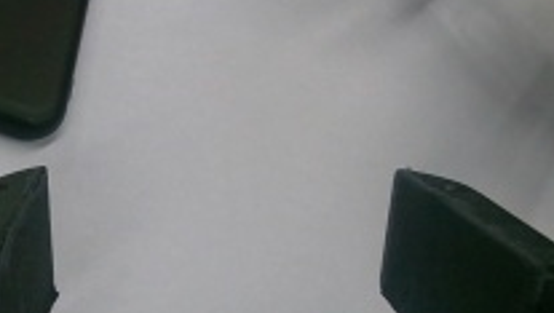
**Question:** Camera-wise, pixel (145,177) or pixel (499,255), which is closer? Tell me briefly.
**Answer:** Pixel (499,255), by the look of it.

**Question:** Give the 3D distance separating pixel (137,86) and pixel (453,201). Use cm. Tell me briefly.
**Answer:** roughly 14.3cm

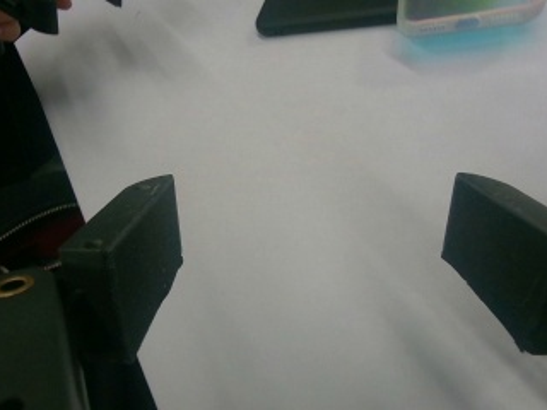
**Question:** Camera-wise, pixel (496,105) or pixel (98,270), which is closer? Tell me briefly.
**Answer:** Pixel (98,270), by the look of it.

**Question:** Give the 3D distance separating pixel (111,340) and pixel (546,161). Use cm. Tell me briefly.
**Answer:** roughly 18.6cm

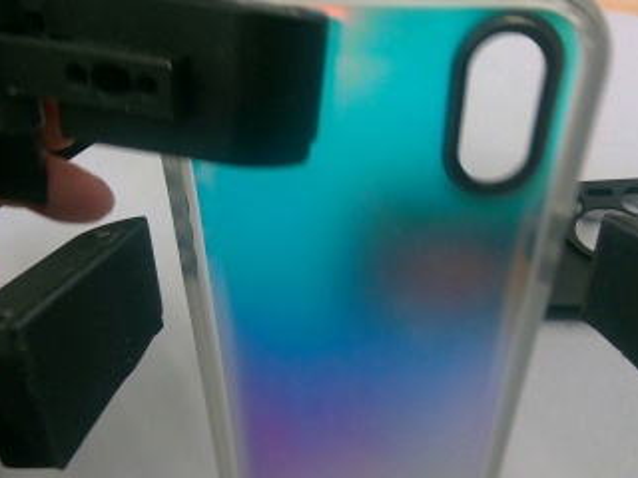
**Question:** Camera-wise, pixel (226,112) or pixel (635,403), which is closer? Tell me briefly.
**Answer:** Pixel (226,112), by the look of it.

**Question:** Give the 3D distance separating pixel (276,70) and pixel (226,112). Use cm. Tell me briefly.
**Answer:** roughly 0.8cm

